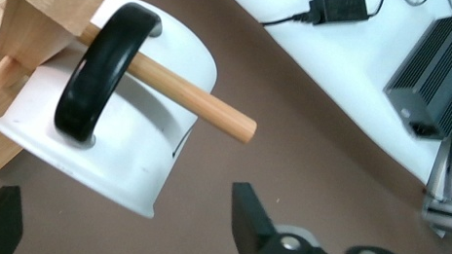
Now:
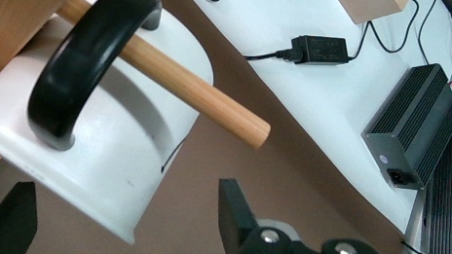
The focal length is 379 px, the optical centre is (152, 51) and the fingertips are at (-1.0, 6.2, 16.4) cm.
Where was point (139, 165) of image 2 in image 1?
[152, 154]
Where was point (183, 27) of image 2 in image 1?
[184, 27]
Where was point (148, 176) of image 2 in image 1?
[160, 162]
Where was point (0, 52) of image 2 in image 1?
[27, 60]
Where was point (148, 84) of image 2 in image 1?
[153, 90]
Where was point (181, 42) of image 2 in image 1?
[182, 43]
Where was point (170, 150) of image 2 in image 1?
[180, 138]
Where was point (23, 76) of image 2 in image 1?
[49, 86]
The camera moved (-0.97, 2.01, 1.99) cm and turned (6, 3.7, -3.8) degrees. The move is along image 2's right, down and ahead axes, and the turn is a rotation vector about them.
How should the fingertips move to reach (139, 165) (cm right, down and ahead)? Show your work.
In image 1: (152, 154)
Lens distortion: small
Corrected for the turn = (152, 154) rotated by (-6, -3.7, 3.8) degrees = (119, 197)
Parallax in y = 197 − 165 = 32 px
Pixels from centre = 197 − 51 = 146 px
Depth = (focal length × move down − pixels from centre × move ahead) / parallax = (379 × 2.01 − 146 × 1.99) / 32 = (761.79 − 290.54) / 32 = 471.25 / 32 = 14.7 cm
Right of the camera = (x − centre x) × depth / focal length = (139 − 152) × 14.7 / 379 = -0.5 cm
Down from the camera = (y − centre y) × depth / focal length = (165 − 51) × 14.7 / 379 = 4.4 cm
From the fingertips = (right, down, depth) − fingertips = (-0.5, 4.4, 14.7) − (-1.0, 6.2, 16.4) = (0.5, -1.8, -1.7) cm
Between the fingers? no
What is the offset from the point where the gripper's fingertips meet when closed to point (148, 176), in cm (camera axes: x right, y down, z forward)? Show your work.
In image 1: (160, 162)
Lens distortion: small
Corrected for the turn = (160, 162) rotated by (-6, -3.7, 3.8) degrees = (126, 206)
Parallax in y = 206 − 176 = 30 px
Pixels from centre = 206 − 51 = 155 px
Depth = (focal length × move down − pixels from centre × move ahead) / parallax = (379 × 2.01 − 155 × 1.99) / 30 = (761.79 − 308.45) / 30 = 453.34 / 30 = 15.1 cm
Right of the camera = (x − centre x) × depth / focal length = (148 − 152) × 15.1 / 379 = -0.2 cm
Down from the camera = (y − centre y) × depth / focal length = (176 − 51) × 15.1 / 379 = 5.0 cm
From the fingertips = (right, down, depth) − fingertips = (-0.2, 5.0, 15.1) − (-1.0, 6.2, 16.4) = (0.8, -1.2, -1.3) cm
Between the fingers? maybe
